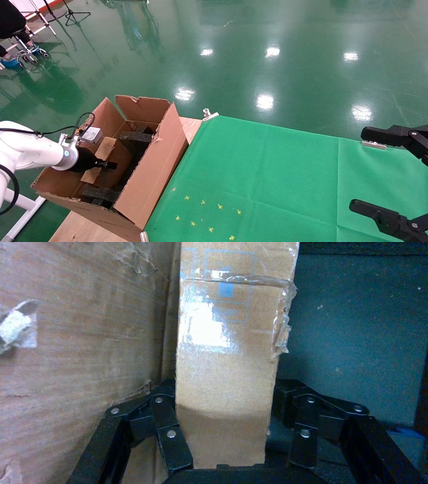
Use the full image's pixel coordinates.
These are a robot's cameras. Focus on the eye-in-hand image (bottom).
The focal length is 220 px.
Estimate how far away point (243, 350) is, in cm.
11.7
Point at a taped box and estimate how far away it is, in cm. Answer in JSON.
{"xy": [227, 368], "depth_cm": 11.9}
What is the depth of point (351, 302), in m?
0.225
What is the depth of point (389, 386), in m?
0.226
